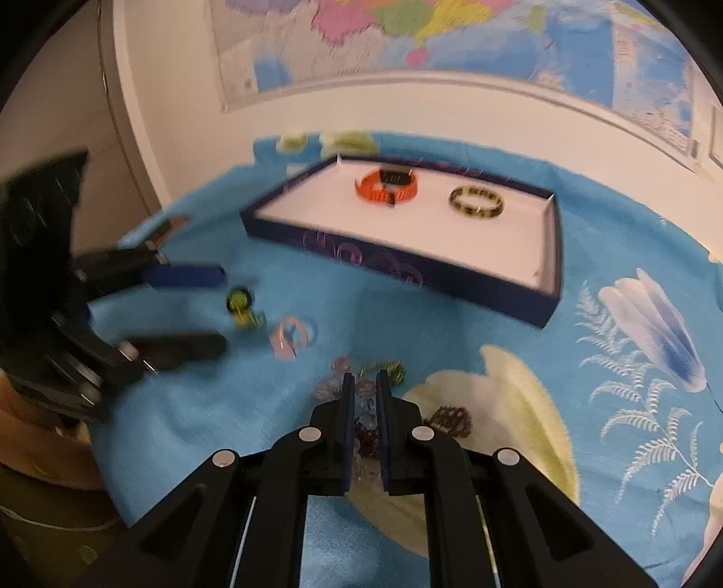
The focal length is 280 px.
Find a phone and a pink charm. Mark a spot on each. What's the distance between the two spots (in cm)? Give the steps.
Phone: pixel (167, 225), depth ≈ 33.5 cm
Pink charm: pixel (289, 337), depth ≈ 18.2 cm
Offset across the image ≈ 29.3 cm
Depth offset = 33.5 − 18.2 = 15.3 cm
Straight-line distance = √(offset across the image² + depth offset²) = √(29.3² + 15.3²) = 33.1 cm
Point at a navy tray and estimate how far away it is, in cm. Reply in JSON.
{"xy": [407, 271], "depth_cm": 19.5}
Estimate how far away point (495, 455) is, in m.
0.067
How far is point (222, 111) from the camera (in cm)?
50.3
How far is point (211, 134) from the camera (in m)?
0.583
